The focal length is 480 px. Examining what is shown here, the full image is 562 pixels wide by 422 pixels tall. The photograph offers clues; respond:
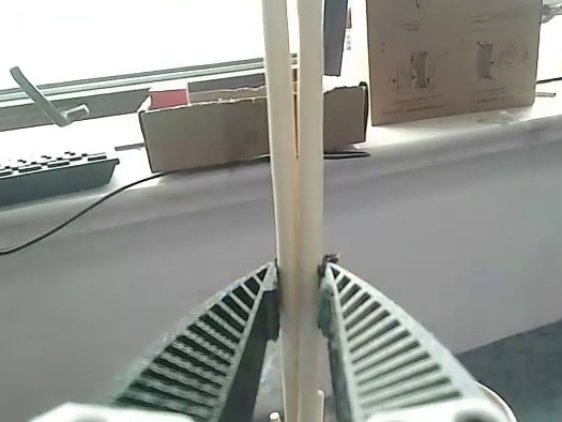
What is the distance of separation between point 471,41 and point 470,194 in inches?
6.58

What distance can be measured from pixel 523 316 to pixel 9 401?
53.2 cm

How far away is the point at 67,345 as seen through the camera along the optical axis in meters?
0.418

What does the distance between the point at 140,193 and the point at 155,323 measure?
121mm

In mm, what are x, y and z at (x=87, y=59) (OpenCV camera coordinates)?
(-284, -223, 720)

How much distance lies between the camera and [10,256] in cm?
38.4

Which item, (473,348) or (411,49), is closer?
(411,49)

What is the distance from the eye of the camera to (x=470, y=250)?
51.0 centimetres

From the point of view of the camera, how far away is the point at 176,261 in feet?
1.385

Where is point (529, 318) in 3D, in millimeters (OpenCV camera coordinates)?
(292, 127, 563)

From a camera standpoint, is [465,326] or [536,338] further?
[536,338]

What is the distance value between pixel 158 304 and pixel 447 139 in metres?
0.310

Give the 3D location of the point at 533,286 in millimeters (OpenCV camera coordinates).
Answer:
(291, 87, 550)

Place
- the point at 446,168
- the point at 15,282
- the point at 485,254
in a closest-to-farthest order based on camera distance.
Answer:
the point at 15,282 < the point at 446,168 < the point at 485,254

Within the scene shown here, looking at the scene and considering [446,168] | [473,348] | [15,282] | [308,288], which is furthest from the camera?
[473,348]

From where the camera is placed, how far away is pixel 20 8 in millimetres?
685

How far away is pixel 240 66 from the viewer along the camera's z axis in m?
0.792

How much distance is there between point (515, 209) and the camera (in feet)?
1.674

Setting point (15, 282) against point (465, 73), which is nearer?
point (15, 282)

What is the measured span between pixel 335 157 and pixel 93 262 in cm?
22.4

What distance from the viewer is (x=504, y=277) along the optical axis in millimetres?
534

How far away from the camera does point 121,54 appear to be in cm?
72.9

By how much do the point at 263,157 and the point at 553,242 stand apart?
0.353m
